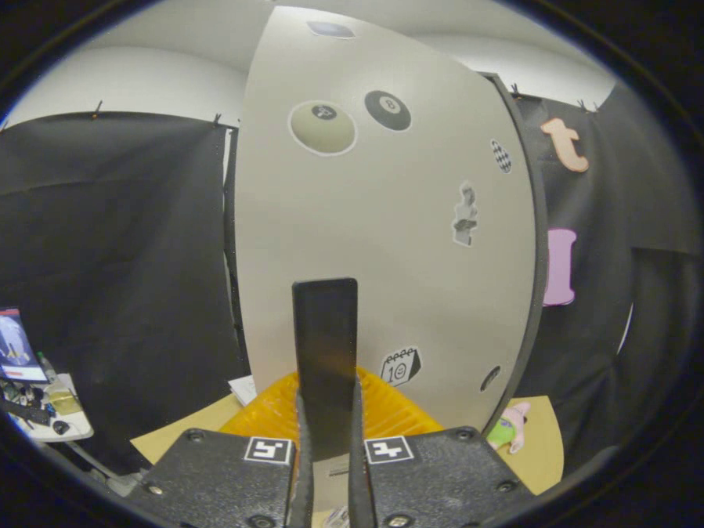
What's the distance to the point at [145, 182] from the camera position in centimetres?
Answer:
73.1 cm
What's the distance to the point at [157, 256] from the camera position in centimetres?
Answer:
83.7 cm
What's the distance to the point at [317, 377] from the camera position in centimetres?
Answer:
11.3 cm
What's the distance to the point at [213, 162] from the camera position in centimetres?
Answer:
102.3 cm
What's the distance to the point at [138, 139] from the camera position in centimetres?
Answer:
63.7 cm
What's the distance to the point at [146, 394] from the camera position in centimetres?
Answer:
70.1 cm
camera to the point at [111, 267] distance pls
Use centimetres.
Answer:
64.9 cm
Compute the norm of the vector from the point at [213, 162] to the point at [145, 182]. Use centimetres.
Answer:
38.6 cm
